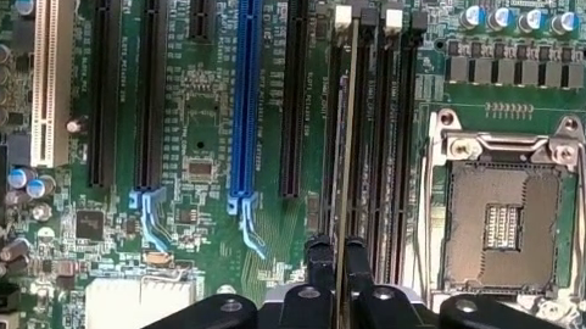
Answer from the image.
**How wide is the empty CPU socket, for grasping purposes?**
~4.7 centimeters

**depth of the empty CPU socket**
~21.1 centimeters

